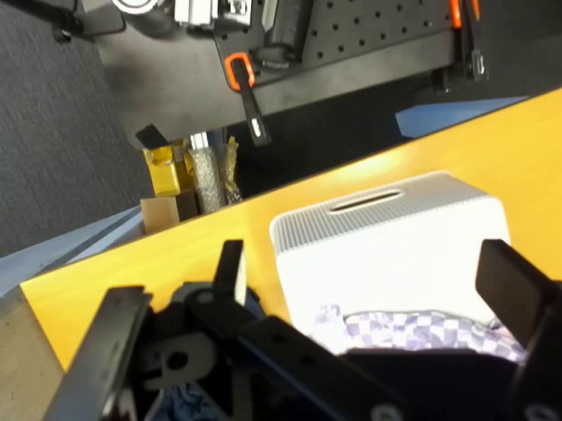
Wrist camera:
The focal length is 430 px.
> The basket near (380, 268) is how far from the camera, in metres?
0.509 metres
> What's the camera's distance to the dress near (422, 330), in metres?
0.522 metres
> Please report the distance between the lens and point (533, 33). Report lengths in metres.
0.497 metres
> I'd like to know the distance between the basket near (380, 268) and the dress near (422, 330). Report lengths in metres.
0.096 metres
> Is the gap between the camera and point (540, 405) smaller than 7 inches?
Yes
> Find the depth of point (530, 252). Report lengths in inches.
26.2 inches
